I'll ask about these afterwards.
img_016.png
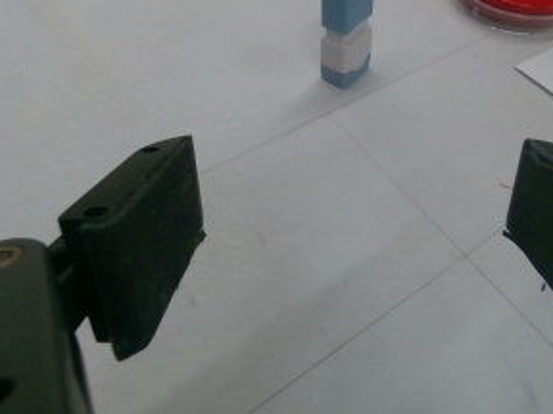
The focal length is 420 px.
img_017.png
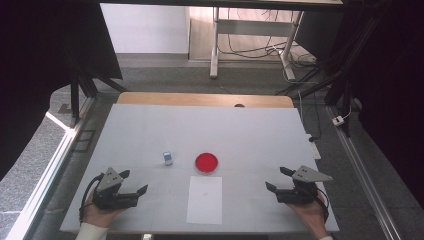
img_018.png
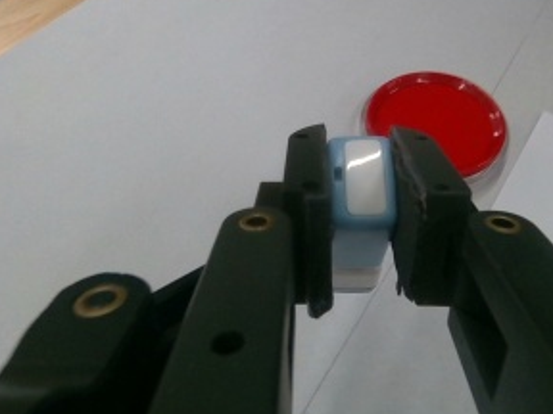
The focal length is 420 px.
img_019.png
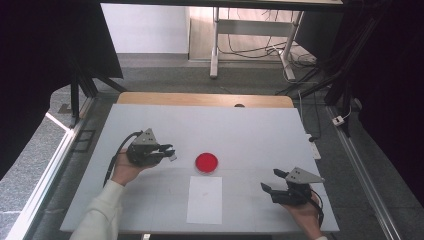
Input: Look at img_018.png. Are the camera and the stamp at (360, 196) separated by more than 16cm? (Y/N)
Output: N.
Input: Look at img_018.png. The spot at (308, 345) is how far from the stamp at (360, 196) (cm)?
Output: Approximately 9.7cm.
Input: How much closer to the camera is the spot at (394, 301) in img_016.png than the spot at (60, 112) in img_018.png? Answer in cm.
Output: 12.5cm.
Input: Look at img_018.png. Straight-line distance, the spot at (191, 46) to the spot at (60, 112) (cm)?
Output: Approximately 9.3cm.
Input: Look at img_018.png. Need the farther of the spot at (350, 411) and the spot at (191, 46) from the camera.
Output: The spot at (191, 46).
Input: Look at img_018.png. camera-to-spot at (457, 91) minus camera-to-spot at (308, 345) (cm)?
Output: Approximately 5.1cm.
